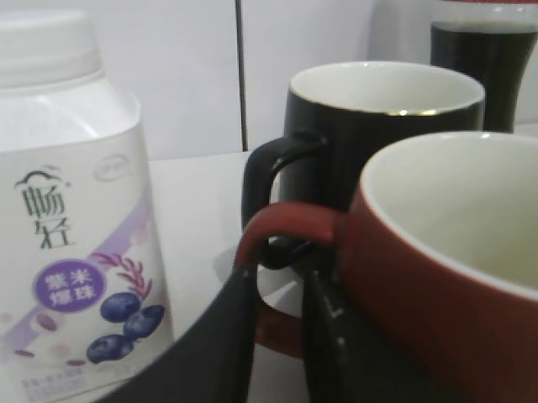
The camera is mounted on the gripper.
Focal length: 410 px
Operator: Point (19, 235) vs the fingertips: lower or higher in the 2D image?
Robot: higher
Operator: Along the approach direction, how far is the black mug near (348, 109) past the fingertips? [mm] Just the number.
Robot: 49
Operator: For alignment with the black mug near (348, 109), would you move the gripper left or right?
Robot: right
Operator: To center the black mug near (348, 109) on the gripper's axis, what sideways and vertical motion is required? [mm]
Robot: right 26; up 45
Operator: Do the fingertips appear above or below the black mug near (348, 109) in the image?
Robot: below
